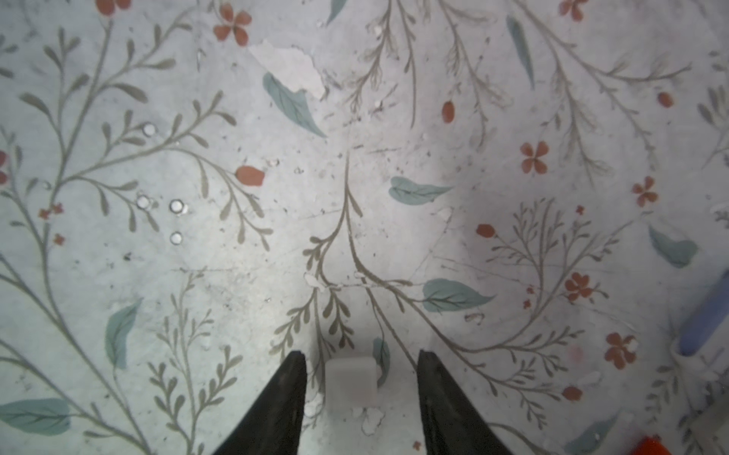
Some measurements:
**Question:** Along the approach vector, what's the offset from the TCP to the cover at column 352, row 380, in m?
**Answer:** 0.007 m

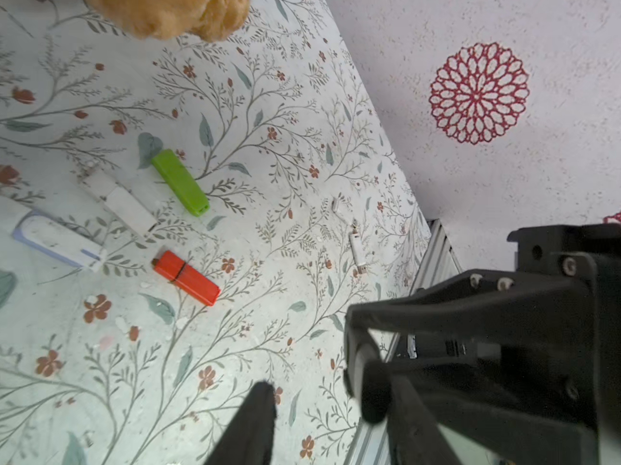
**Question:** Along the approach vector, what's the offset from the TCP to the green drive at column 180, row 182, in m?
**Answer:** 0.205 m

